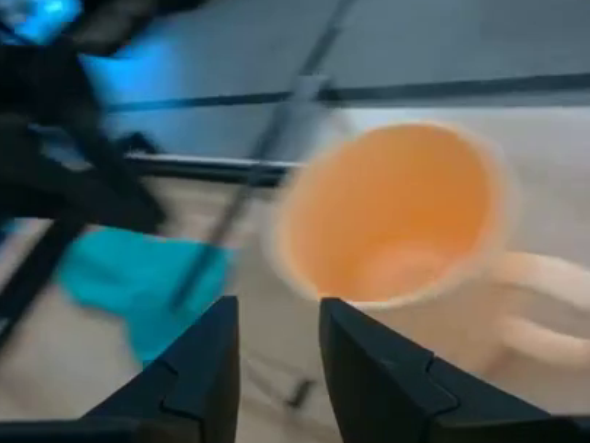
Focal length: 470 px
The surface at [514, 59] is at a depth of 1.79 meters.
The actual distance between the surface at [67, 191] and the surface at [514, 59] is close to 1.93 meters.
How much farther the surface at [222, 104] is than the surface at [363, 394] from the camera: 2.37 meters.
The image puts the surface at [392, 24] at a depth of 2.27 meters.
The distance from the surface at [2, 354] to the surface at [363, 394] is 0.66 meters.
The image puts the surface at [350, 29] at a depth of 2.39 meters.
